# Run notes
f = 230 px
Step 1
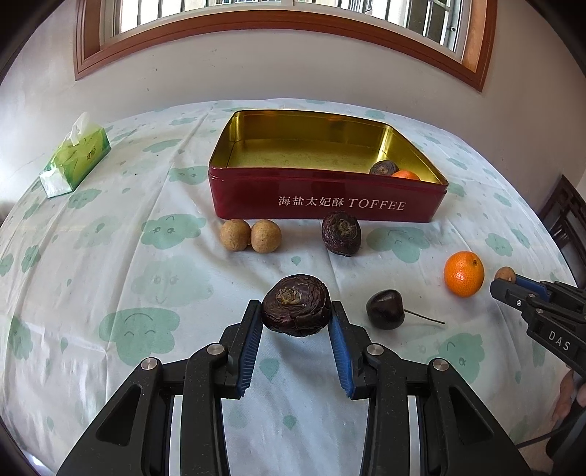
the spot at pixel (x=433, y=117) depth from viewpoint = 626 mm
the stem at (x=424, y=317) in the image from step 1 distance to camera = 144 mm
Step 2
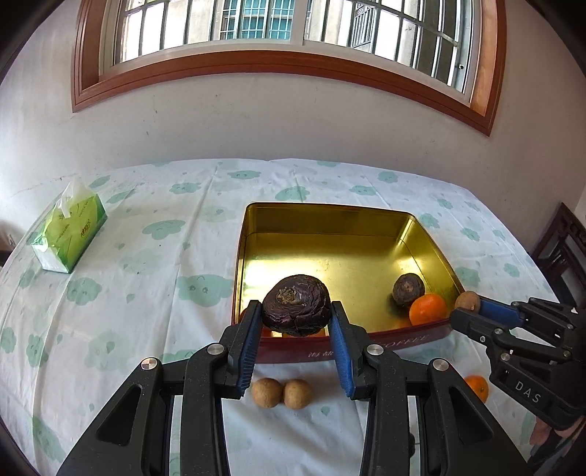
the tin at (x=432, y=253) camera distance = 252 mm
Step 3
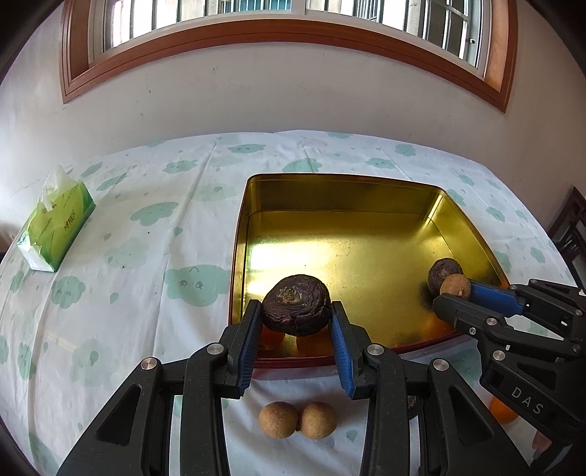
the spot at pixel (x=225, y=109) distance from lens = 487 mm
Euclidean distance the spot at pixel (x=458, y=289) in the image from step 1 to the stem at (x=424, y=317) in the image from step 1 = 44 mm
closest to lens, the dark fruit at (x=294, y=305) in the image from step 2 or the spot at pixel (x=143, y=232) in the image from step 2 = the dark fruit at (x=294, y=305) in the image from step 2
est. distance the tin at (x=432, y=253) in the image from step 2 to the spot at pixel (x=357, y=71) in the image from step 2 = 530 mm
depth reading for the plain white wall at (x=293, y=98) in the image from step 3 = 485 mm
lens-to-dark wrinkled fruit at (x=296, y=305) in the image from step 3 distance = 106 mm
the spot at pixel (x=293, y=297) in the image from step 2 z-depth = 109 mm
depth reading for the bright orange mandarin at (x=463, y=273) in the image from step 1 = 147 mm
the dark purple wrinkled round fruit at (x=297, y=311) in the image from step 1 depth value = 102 mm
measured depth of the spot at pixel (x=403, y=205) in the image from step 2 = 416 mm
